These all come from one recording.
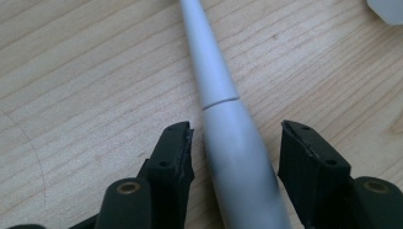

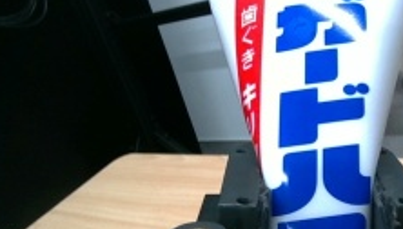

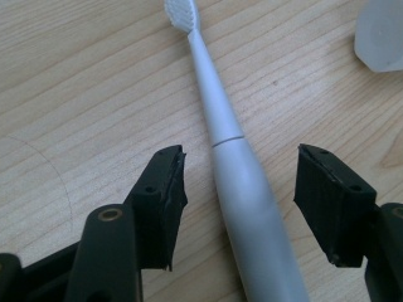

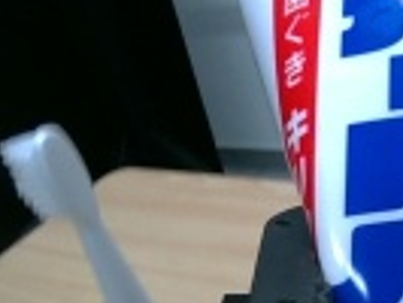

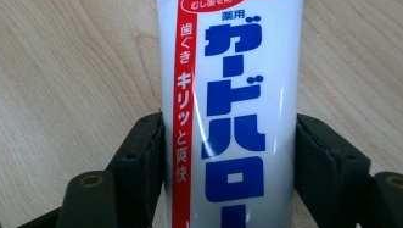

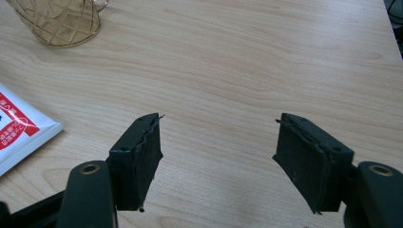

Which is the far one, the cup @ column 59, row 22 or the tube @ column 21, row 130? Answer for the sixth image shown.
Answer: cup
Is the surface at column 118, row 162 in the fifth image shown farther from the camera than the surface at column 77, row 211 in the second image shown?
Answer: nope
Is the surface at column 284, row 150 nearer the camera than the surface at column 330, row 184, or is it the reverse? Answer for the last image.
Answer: surface at column 330, row 184
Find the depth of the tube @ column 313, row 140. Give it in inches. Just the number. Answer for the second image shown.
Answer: 3.0
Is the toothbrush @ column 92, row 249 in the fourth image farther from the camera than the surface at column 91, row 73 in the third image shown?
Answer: yep
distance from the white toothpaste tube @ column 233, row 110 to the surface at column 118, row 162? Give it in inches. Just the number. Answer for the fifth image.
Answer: 1.4
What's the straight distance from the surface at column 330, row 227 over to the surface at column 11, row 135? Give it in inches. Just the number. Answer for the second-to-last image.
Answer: 5.1
